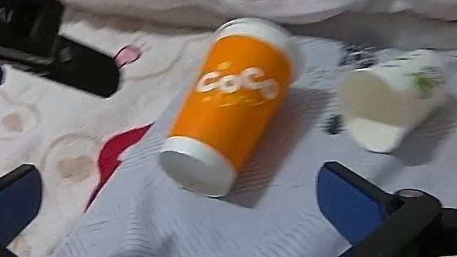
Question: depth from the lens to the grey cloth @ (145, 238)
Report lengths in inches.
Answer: 12.3 in from the camera.

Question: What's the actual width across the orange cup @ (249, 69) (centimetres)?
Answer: 6.4 cm wide.

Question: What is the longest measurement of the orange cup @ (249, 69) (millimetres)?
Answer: 150 mm.

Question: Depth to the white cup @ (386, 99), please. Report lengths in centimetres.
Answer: That's 30.1 cm.

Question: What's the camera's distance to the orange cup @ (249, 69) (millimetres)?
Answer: Maybe 339 mm.

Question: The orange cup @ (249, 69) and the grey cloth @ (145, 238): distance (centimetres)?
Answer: Around 14.8 cm, point to point.

